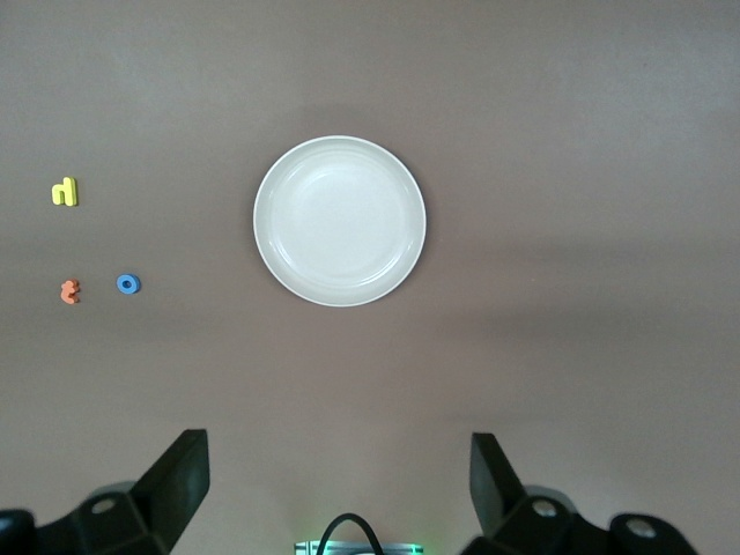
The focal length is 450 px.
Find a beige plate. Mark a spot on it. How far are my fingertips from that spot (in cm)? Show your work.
Where the fingertips would meet: at (343, 442), depth ≈ 16.4 cm
Beige plate: at (340, 221), depth ≈ 53.7 cm
Forward = object depth - fingertip depth = 53.7 - 16.4 = 37.3 cm
Right of the fingertips ≈ -2.8 cm
Down from the fingertips ≈ -12.9 cm
Distance = √(forward² + right² + down²) = √(37.3² + (-2.8)² + (-12.9)²) = 39.6 cm
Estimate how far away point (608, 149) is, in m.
0.51
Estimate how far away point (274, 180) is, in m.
0.51
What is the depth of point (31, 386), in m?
0.61
